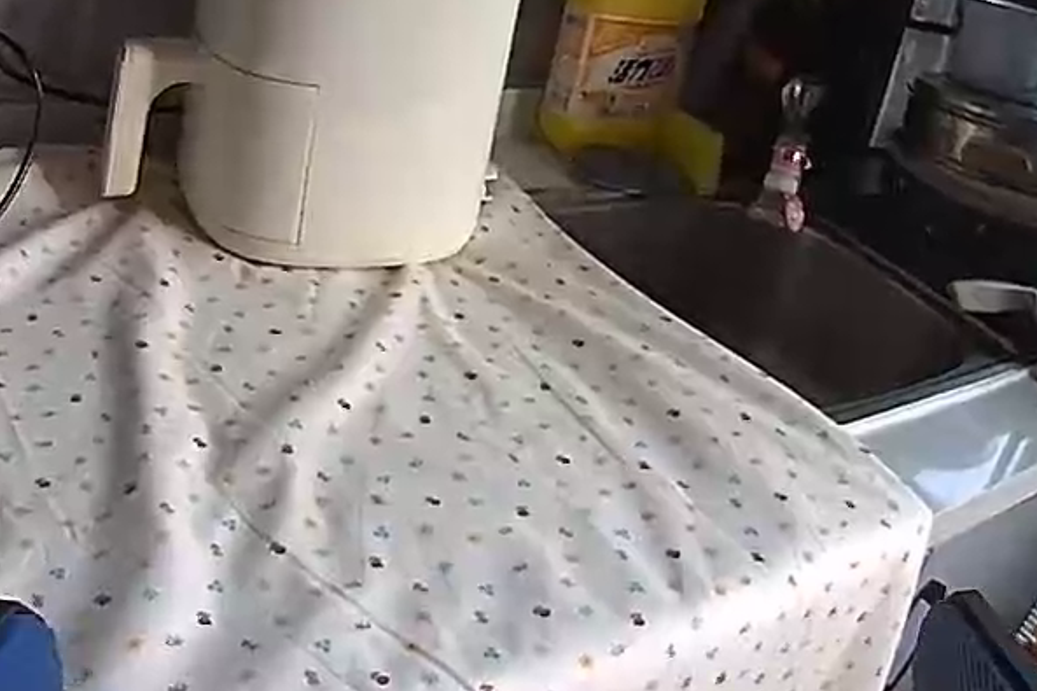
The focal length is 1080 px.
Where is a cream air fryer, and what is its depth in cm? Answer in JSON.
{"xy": [354, 81], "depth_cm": 65.5}
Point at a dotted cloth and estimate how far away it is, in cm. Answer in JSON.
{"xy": [205, 536], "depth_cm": 48.3}
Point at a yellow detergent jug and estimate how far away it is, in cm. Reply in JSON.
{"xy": [633, 46], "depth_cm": 98.2}
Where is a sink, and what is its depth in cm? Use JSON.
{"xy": [765, 291], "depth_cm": 100.7}
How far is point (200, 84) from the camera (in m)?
0.690
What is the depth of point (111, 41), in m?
0.802
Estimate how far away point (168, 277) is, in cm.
66.7
